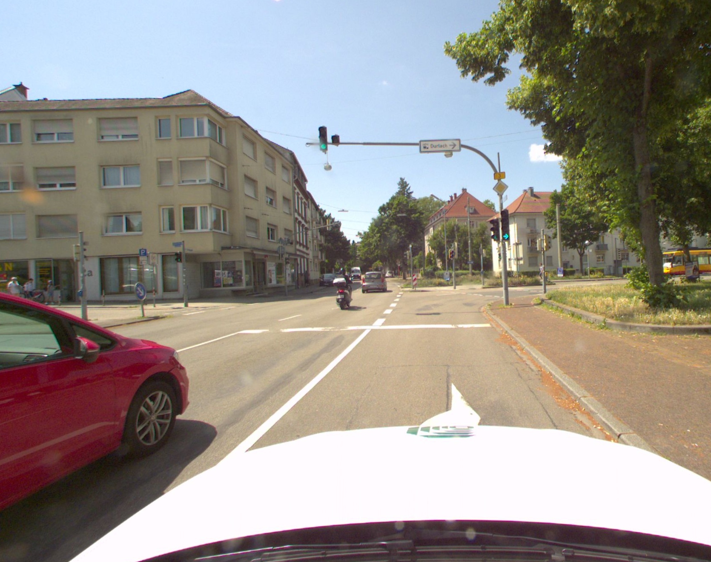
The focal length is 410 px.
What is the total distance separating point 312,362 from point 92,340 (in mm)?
3989

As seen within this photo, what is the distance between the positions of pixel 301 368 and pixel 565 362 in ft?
13.3

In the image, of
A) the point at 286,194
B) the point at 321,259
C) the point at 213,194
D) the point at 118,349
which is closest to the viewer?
the point at 118,349

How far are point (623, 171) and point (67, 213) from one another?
3175 centimetres

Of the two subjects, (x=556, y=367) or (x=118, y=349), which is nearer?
(x=118, y=349)

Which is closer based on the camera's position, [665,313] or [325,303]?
[665,313]

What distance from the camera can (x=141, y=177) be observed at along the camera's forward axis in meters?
28.8

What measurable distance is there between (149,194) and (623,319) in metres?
28.4

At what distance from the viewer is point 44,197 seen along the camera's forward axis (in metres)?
29.9

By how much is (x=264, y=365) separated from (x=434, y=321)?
546 cm

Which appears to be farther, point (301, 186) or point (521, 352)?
point (301, 186)

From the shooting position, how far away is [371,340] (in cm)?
891

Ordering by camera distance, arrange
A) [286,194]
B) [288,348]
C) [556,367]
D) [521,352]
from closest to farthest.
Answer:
[556,367]
[521,352]
[288,348]
[286,194]

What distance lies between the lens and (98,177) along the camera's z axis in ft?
96.5

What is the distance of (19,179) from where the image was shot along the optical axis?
30400mm

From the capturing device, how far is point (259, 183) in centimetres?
3440

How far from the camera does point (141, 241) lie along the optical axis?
2893 cm

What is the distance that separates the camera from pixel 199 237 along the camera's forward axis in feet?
93.0

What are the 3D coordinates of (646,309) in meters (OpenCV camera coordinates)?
(6.43, 0.64, 8.09)

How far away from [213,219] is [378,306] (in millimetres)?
15776

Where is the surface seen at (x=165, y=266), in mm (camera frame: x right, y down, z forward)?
(-11682, -990, 29254)

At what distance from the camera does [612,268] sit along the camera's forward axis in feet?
159

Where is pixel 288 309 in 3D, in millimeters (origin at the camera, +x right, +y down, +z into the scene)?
(-2505, 1146, 17587)
